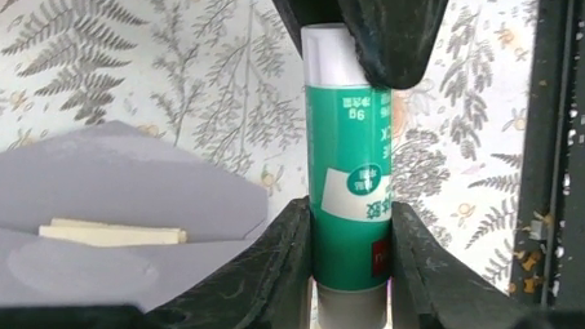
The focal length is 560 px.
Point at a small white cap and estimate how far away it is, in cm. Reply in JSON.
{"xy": [351, 315], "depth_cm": 13.0}
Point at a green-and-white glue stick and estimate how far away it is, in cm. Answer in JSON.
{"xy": [348, 105], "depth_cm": 11.7}
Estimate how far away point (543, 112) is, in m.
0.41
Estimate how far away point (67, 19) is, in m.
0.39
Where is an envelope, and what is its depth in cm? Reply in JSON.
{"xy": [105, 173], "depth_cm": 38.3}
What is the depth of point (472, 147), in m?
0.40
